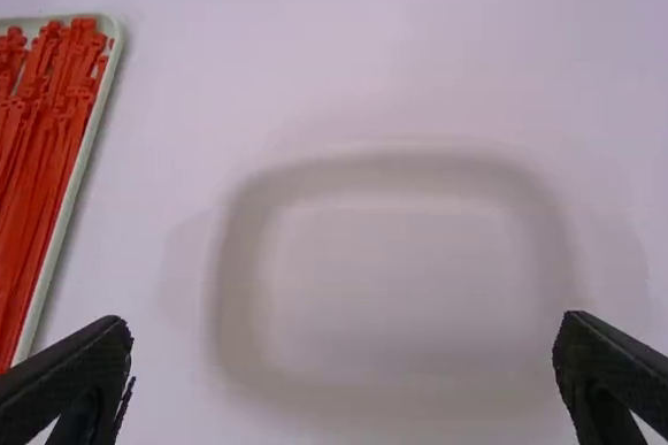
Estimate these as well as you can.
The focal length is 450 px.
### Identify whether the shallow white dish at pixel [393, 274] is left or right of the gripper in the image.
Should be right.

### Distance from the jaw tips to the shallow white dish at pixel [393, 274] along the approach axis?
It's 137 mm.

